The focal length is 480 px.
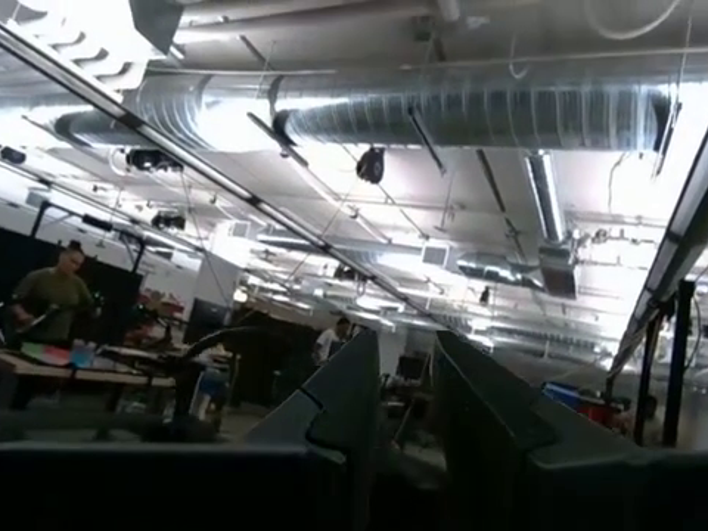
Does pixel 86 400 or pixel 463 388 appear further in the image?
pixel 86 400

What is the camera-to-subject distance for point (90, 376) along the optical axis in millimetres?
3257

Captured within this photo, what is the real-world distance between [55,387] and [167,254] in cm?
237.3

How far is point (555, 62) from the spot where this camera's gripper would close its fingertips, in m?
2.546

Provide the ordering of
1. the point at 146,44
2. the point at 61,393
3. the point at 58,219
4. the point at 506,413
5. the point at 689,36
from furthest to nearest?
the point at 58,219, the point at 61,393, the point at 146,44, the point at 689,36, the point at 506,413

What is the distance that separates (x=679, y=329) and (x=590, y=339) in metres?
3.848

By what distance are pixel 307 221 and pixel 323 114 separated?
2.575m

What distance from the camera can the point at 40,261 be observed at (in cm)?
433.5

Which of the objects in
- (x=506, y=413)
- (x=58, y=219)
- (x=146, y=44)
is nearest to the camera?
(x=506, y=413)

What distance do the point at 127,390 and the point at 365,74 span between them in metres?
2.838

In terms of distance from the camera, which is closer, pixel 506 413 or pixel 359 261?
pixel 506 413

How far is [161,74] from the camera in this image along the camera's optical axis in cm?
351.5

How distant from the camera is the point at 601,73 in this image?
2.127 meters

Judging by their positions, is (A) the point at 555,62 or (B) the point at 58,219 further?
(B) the point at 58,219

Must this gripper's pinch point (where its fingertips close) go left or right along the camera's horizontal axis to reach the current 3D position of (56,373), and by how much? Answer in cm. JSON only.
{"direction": "left", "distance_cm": 190.5}

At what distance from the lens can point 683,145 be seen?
229.0cm

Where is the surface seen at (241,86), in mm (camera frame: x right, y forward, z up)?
(-742, 3171, 1182)

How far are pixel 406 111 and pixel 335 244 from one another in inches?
122.10

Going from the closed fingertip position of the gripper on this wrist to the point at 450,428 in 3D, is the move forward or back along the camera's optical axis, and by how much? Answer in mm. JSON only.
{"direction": "back", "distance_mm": 23}

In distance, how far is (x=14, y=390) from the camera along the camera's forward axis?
3.005 m

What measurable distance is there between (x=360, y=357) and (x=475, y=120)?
261.4 centimetres

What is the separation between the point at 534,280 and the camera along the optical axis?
545.9 cm

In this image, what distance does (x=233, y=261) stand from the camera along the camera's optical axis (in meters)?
5.677

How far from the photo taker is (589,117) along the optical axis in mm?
2247

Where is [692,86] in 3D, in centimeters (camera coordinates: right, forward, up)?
(141.3, 193.7, 74.8)

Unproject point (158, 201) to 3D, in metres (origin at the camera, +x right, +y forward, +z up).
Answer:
(-2.215, 5.474, 0.728)

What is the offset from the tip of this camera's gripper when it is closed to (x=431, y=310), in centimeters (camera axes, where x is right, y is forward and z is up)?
(92.5, 563.8, -52.3)
